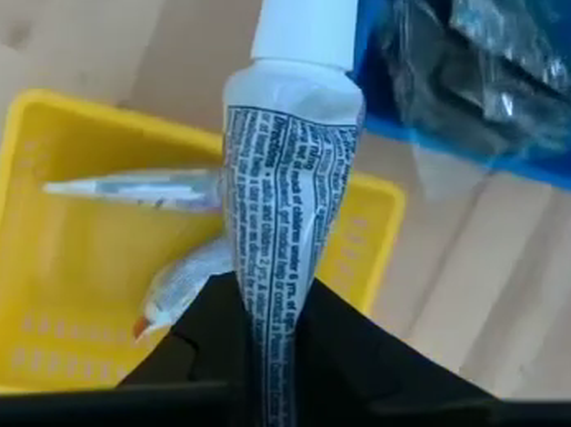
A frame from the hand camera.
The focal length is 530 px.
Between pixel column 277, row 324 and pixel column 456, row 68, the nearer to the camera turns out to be pixel column 277, row 324.
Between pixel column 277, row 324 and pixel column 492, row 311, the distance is 11in.
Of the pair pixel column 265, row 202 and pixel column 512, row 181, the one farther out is pixel column 512, row 181.
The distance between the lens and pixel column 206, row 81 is 9in.
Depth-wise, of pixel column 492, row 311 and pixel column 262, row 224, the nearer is pixel column 262, row 224.
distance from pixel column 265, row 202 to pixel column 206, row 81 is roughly 6in
